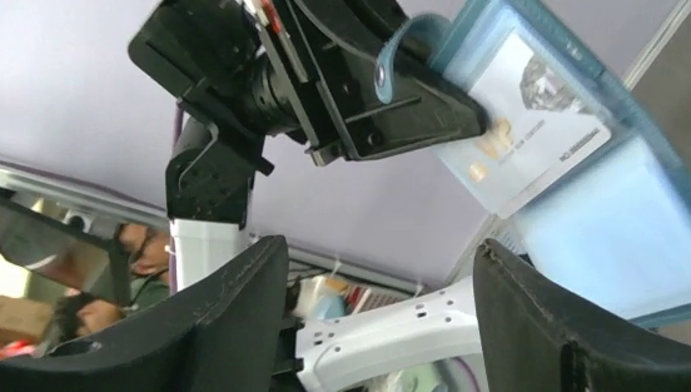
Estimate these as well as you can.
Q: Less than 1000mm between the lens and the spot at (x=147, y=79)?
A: yes
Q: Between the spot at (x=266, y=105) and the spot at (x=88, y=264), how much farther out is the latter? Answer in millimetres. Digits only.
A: 381
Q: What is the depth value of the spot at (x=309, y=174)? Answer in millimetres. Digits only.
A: 790
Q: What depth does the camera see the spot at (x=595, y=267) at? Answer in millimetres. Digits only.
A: 225
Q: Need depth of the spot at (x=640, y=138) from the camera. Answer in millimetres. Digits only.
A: 188
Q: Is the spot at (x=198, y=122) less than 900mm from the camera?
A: yes
